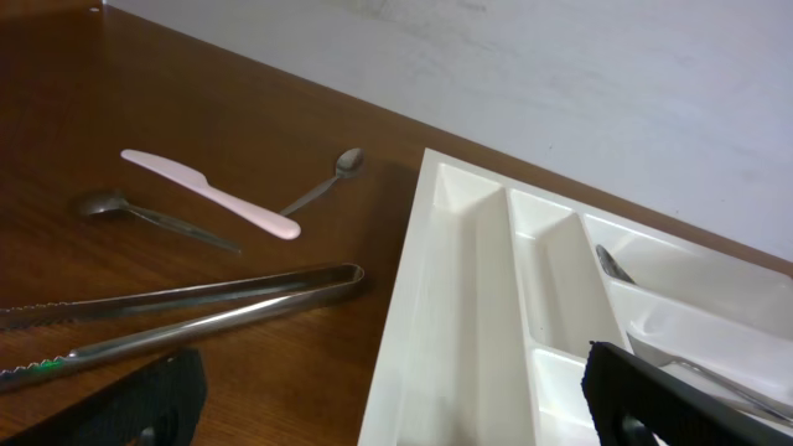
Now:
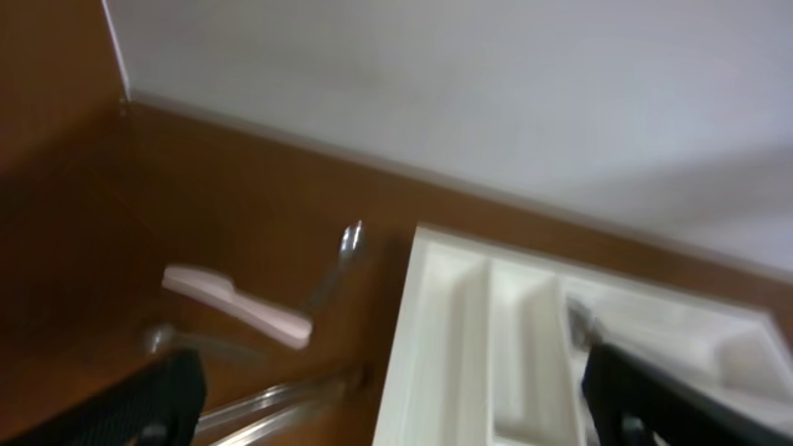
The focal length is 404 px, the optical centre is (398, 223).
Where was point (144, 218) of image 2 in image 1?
[103, 104]
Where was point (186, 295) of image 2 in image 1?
[146, 178]
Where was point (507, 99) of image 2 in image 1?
[524, 37]
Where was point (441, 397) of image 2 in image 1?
[457, 315]
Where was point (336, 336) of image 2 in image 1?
[330, 242]
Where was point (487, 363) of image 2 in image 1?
[515, 273]
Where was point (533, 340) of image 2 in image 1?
[553, 276]
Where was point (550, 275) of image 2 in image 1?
[571, 211]
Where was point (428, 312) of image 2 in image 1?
[436, 236]
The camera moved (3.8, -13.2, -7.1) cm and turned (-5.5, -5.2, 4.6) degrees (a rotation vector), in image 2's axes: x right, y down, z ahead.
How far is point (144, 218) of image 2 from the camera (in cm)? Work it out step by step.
Match in image 1: (103, 104)
Lens distortion: small
Corrected for the turn = (103, 104) rotated by (5.5, 5.2, -4.6) degrees = (139, 91)
Parallax in y = 91 − 218 = -127 px
Pixels from centre = 91 − 223 = -132 px
Depth = (focal length × move down − pixels from centre × move ahead) / parallax = (404 × (-13.2) − (-132) × (-7.1)) / (-127) = (-5332.8 − 937.2) / (-127) = -6270 / (-127) = 49.4 cm
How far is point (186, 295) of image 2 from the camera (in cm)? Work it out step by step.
Match in image 1: (146, 178)
Lens distortion: small
Corrected for the turn = (146, 178) rotated by (5.5, 5.2, -4.6) degrees = (187, 160)
Parallax in y = 160 − 295 = -135 px
Pixels from centre = 160 − 223 = -63 px
Depth = (focal length × move down − pixels from centre × move ahead) / parallax = (404 × (-13.2) − (-63) × (-7.1)) / (-135) = (-5332.8 − 447.3) / (-135) = -5780.1 / (-135) = 42.8 cm
